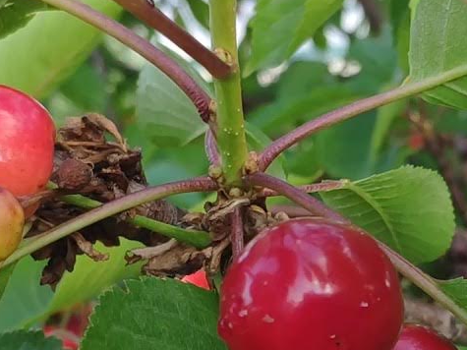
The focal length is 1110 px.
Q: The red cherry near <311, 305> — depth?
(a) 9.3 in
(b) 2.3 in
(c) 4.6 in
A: c
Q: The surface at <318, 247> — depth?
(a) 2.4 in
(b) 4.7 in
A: b
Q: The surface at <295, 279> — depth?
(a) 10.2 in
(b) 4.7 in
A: b
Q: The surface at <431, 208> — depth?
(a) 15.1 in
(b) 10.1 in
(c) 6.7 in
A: c
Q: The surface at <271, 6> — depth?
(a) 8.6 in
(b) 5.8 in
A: a
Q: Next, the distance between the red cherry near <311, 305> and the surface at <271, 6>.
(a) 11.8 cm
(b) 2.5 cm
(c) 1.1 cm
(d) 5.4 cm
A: a
